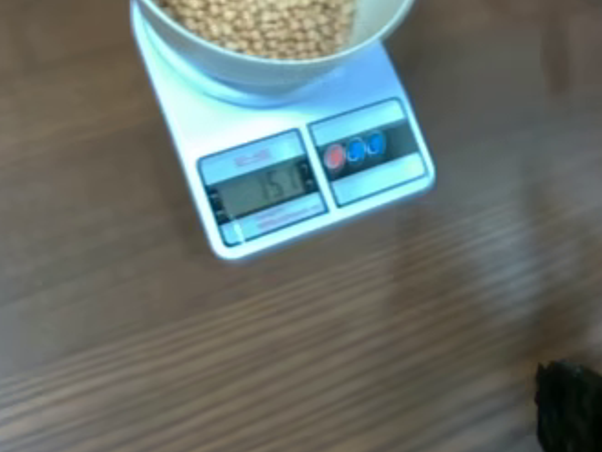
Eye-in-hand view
Input: What left-right shift would put the TCP in line with the scale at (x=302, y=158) in millimetres?
Output: Right: 15 mm
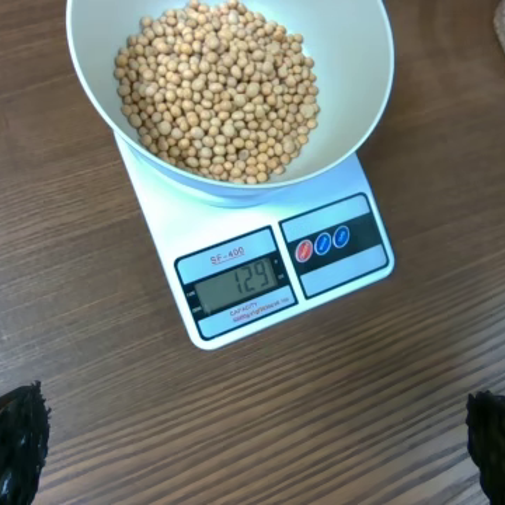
Input: What left-right shift would put the TCP in line with the white bowl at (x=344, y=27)?
[a] right: 45 mm
[b] left: 45 mm
Output: a
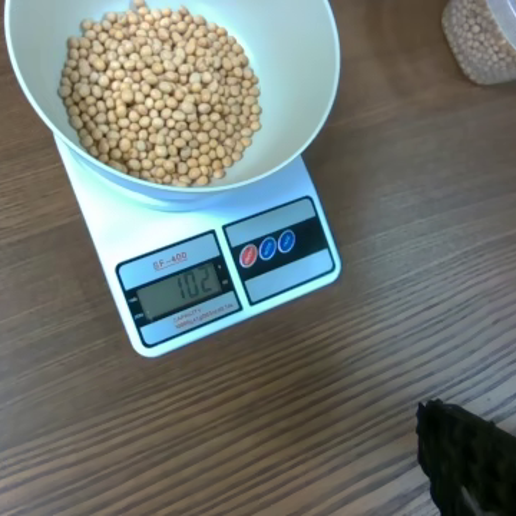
Input: What left-right shift would put the TCP in line with the scale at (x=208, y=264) in millimetres?
Output: Left: 4 mm
